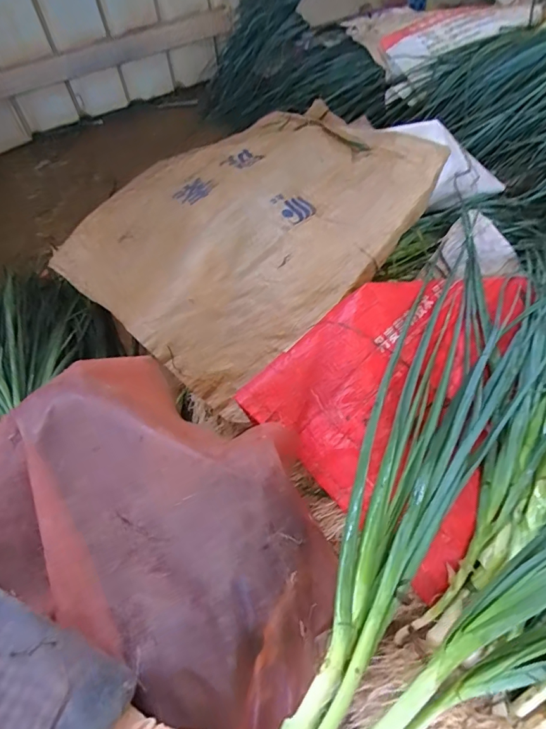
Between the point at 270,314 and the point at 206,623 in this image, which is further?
the point at 270,314

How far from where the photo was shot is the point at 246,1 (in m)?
1.35

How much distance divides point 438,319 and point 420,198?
0.21 meters

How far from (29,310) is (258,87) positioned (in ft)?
3.60

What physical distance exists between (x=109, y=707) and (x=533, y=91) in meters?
1.41

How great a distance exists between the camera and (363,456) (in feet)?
1.34

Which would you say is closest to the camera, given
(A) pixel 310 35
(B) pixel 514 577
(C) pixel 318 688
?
(C) pixel 318 688

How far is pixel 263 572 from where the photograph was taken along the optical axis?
0.33 m

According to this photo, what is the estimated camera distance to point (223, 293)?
0.63 m

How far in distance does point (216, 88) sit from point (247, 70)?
0.12 m

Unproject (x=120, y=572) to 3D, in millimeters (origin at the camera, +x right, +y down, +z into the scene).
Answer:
(-117, 159, 331)

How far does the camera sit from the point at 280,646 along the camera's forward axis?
13.09 inches

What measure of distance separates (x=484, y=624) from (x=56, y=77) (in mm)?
1616

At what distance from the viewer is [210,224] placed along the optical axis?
0.64 m

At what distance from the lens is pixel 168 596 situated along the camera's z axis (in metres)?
0.32

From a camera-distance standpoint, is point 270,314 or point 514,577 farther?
point 270,314

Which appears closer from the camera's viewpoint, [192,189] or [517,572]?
[517,572]

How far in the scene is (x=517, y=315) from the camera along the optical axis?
1.914 ft

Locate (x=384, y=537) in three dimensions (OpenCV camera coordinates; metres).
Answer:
(0.095, 0.148, 0.368)

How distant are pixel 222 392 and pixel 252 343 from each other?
0.08m

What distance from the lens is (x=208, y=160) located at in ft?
2.49

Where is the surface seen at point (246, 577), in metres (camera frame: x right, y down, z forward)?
(-0.020, 0.161, 0.326)

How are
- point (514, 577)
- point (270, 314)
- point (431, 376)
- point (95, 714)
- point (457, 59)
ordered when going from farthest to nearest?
1. point (457, 59)
2. point (270, 314)
3. point (431, 376)
4. point (514, 577)
5. point (95, 714)
